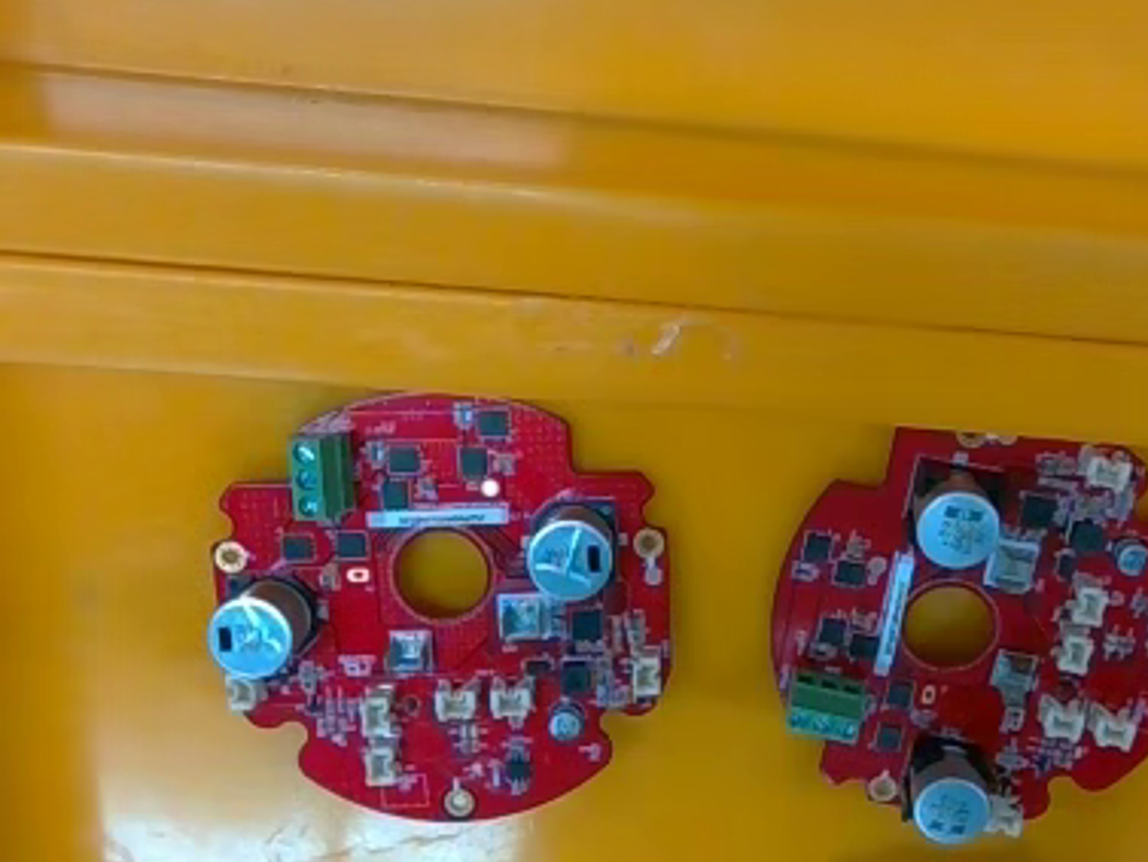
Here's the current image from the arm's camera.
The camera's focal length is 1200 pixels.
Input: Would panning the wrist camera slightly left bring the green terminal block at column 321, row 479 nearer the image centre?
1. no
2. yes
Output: 2.
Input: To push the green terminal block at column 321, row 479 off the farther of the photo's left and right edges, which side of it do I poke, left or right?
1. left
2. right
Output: 1.
